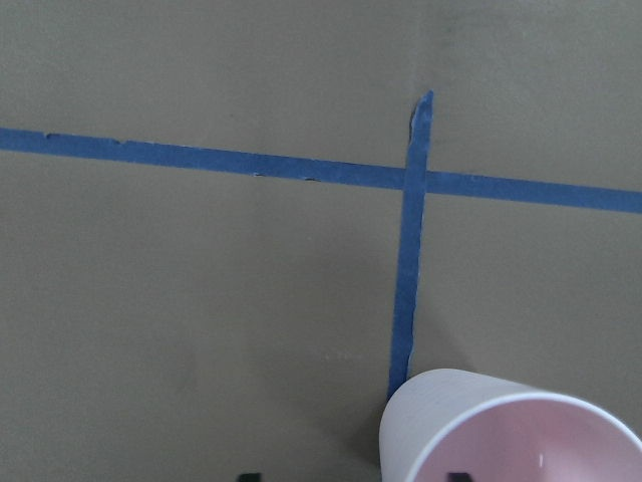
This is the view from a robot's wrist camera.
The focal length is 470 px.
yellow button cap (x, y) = not in frame
the point at [478, 208] depth estimate = 21.0 cm
the point at [150, 384] observed depth = 20.2 cm
cup visible = yes
